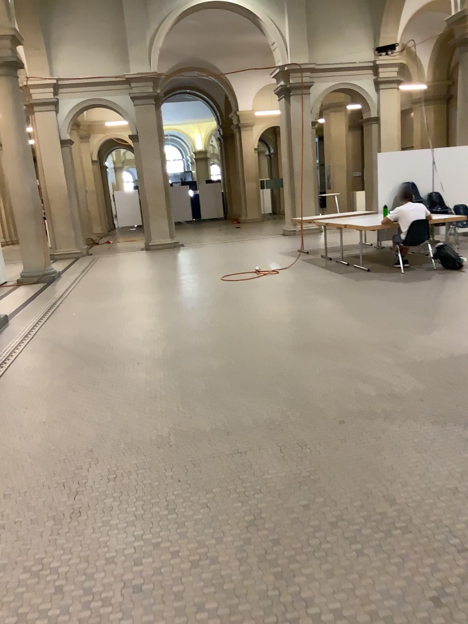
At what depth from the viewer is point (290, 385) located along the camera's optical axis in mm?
3914

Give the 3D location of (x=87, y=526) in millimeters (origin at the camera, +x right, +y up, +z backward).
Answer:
(-682, -1040, -2432)

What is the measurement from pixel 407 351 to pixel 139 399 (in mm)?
2261

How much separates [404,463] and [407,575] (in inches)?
32.1

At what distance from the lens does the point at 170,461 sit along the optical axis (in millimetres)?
2967

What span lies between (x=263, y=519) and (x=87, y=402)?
6.58 feet

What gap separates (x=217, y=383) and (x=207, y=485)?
1.42m

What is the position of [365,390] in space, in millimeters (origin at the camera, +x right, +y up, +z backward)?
(951, -608, -3711)

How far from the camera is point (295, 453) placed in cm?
293

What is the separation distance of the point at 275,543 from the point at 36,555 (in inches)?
41.2

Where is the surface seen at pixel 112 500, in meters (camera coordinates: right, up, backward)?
(-0.61, -0.99, -2.63)

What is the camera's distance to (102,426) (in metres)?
3.49

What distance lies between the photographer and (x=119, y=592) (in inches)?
79.4

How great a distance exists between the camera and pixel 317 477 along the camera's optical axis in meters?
2.67

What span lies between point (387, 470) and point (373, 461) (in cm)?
12

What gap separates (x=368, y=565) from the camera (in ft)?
6.70

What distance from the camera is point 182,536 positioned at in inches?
91.0

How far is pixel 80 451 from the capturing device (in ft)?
10.4
